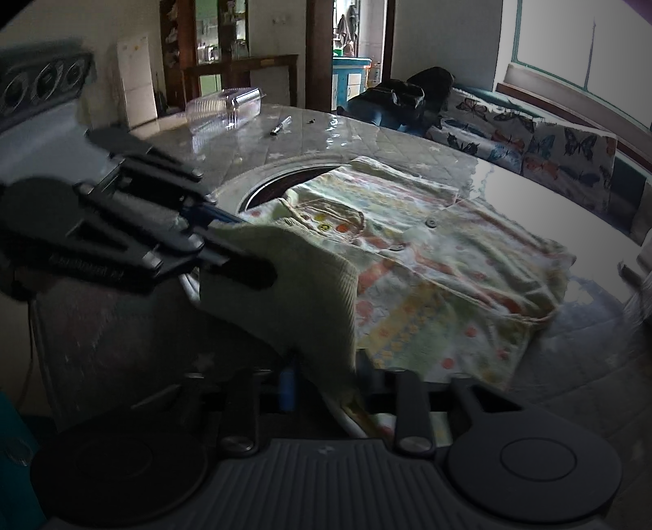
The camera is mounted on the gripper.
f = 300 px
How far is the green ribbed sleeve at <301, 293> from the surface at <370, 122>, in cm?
146.2 centimetres

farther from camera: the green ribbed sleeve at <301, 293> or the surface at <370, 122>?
The surface at <370, 122>

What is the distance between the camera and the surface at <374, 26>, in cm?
310.8 centimetres

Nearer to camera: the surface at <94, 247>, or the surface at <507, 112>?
The surface at <94, 247>

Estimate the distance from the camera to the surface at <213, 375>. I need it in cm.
18.3 centimetres

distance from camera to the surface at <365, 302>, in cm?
21.0 centimetres

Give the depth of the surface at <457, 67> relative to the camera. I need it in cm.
153.6 centimetres

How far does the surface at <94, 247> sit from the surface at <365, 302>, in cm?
16.9 centimetres

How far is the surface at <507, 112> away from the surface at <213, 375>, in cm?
195.4 centimetres

